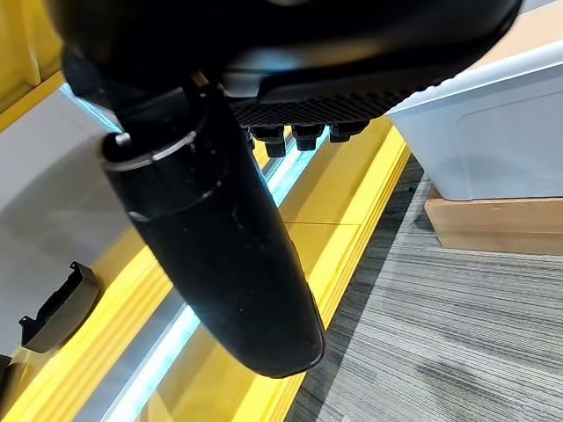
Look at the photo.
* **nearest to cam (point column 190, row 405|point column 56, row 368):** Point column 56, row 368
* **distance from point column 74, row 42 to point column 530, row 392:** 64.7 centimeters
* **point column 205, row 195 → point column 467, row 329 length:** 64.9 centimeters
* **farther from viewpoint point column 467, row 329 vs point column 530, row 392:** Point column 467, row 329
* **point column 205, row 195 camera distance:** 5.4 centimeters
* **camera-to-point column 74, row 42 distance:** 4.0 centimeters
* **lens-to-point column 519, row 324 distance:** 47.8 centimeters
